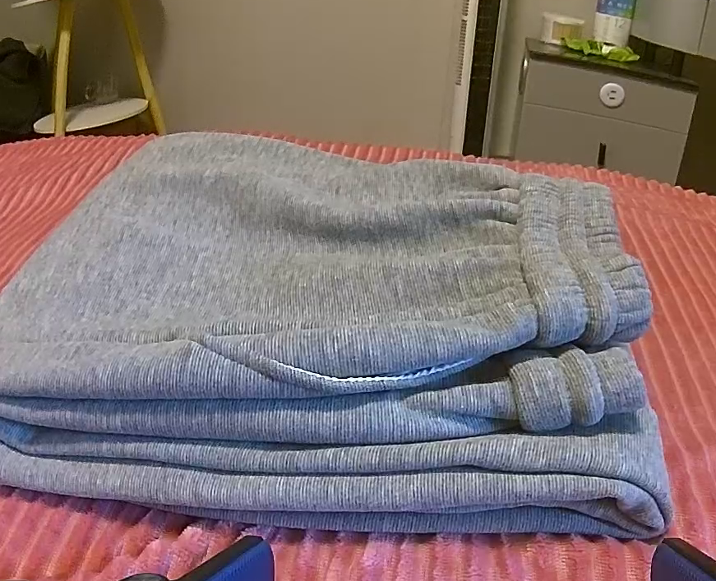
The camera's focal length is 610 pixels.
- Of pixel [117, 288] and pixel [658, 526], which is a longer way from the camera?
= pixel [117, 288]
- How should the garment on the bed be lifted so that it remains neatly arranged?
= It should be supported from beneath or gripped through all of its layers together, so that it does not unfold.
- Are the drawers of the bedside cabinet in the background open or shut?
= The visible drawers of the cabinet are shut.
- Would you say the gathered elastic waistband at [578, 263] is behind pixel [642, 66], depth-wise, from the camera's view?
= no
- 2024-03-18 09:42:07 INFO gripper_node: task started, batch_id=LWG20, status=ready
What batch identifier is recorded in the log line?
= LWG20
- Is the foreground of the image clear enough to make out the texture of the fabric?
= Yes, the foreground is clear enough for the fine ribbing of the fabric to be visible.
